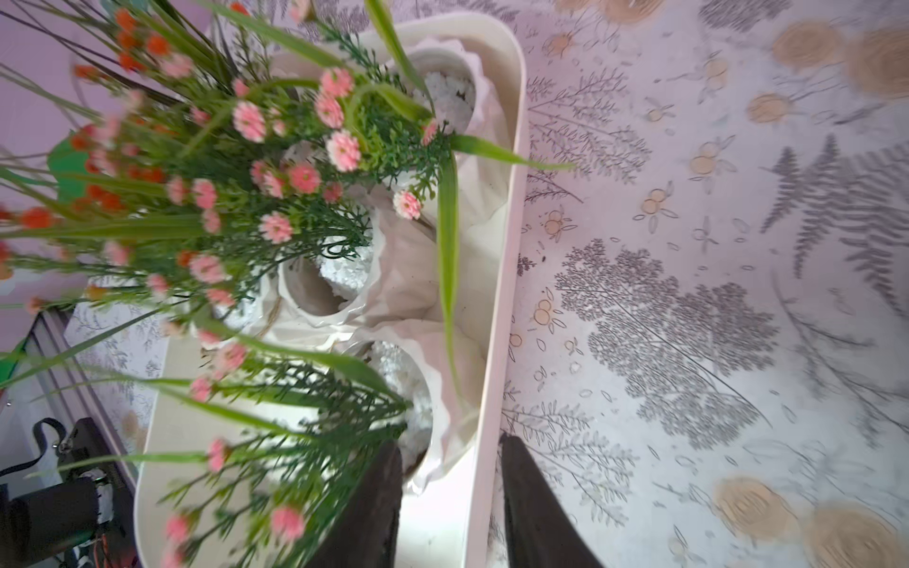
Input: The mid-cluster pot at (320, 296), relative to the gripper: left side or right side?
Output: left
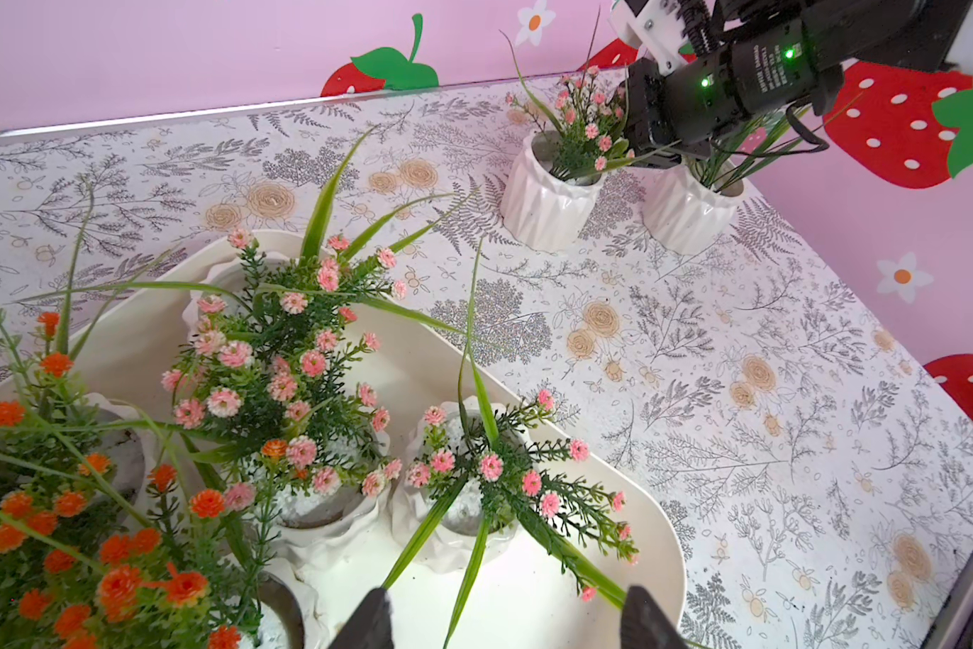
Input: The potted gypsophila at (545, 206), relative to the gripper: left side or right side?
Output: right
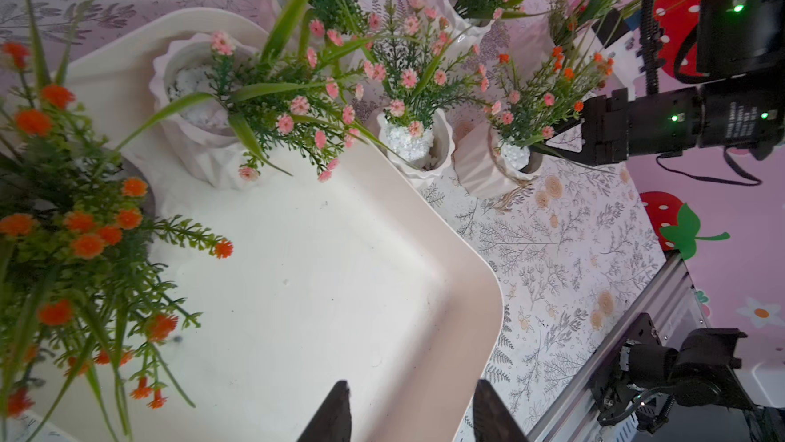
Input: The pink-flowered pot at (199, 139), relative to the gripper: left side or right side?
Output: left
